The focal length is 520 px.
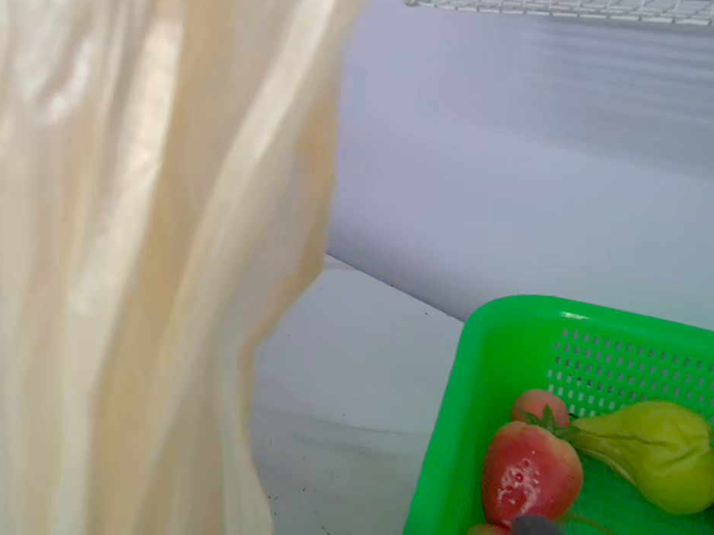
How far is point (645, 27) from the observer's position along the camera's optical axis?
0.394 m

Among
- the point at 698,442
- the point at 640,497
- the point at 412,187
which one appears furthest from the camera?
the point at 412,187

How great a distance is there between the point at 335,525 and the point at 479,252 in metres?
0.289

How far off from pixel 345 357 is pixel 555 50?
309 mm

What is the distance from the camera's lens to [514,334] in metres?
0.436

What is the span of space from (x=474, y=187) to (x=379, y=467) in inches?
10.35

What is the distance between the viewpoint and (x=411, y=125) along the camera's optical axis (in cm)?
54.3

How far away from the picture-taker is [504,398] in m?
0.442

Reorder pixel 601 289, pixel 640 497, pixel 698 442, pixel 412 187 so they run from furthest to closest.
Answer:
pixel 412 187
pixel 601 289
pixel 640 497
pixel 698 442

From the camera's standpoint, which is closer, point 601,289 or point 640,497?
point 640,497

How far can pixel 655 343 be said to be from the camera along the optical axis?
41.7cm

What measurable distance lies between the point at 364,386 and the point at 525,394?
136 millimetres

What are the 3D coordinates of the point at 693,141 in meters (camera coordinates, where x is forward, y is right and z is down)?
(0.404, 0.235, -0.085)

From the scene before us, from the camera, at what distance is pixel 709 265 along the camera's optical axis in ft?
1.406

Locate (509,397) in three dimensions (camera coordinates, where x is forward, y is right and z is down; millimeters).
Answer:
(448, 121, 99)

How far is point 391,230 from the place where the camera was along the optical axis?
2.012 ft

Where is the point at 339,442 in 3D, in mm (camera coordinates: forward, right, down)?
(437, -17, 136)

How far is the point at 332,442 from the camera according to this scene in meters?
0.437

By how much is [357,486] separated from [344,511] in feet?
0.075

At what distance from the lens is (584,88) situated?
432mm

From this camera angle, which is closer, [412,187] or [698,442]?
[698,442]

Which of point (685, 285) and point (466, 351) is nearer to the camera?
point (466, 351)

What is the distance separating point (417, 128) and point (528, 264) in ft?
0.545
